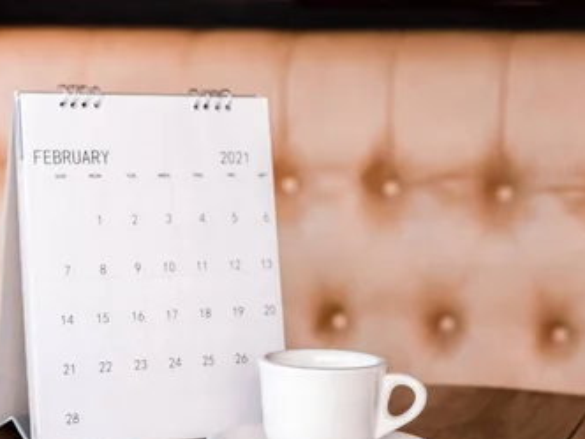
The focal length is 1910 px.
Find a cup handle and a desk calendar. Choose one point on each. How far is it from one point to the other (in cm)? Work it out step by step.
Cup handle: pixel (404, 416), depth ≈ 118.0 cm
Desk calendar: pixel (134, 267), depth ≈ 126.7 cm
Difference across the image ≈ 20.0 cm
Depth difference = 126.7 - 118.0 = 8.7 cm
Distance = sqrt(difference across the image^2 + depth difference^2) = sqrt(20.0^2 + 8.7^2) = 21.8 cm
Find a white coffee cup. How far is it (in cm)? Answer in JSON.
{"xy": [330, 404], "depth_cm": 114.2}
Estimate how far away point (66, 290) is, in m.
1.25
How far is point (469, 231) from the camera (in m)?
1.57
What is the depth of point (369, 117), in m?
1.58
